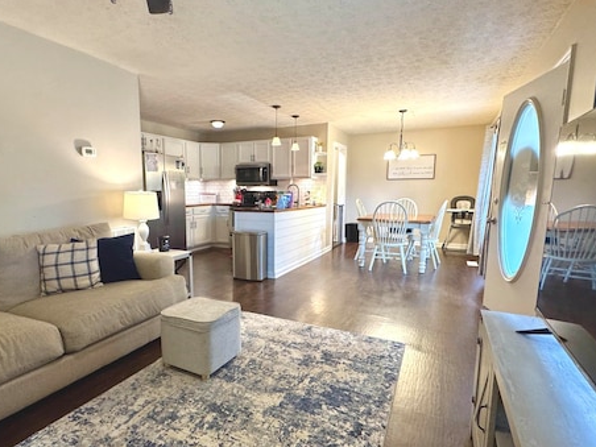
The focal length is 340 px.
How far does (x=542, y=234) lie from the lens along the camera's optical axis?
92.2 inches

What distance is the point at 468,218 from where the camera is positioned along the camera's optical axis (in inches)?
263

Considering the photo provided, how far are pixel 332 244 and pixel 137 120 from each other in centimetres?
453

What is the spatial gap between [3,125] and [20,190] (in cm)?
48

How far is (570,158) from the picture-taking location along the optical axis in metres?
1.39

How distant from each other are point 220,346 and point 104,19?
2.38 m

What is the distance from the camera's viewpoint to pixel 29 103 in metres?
2.43

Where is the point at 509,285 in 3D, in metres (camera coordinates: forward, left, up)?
(2.80, -1.58, -0.49)

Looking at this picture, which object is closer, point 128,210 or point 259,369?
point 259,369

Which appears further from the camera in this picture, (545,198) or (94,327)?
(545,198)

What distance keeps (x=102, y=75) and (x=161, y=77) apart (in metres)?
0.62

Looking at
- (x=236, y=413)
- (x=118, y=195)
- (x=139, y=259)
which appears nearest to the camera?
(x=236, y=413)

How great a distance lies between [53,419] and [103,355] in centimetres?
46

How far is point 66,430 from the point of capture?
150 centimetres

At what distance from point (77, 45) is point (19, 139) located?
937 millimetres

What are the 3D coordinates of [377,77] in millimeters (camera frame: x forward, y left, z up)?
(3686, -776, 1490)

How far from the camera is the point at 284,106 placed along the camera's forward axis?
4779mm

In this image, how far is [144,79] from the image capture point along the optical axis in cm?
355

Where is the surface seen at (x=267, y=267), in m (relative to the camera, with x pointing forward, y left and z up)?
(4.56, 0.46, -0.60)

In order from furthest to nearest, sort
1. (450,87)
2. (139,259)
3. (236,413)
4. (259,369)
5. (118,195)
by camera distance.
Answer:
(450,87), (118,195), (139,259), (259,369), (236,413)

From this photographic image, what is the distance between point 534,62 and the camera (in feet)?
10.8

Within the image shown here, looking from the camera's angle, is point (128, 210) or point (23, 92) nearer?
point (23, 92)

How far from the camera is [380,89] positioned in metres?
4.11
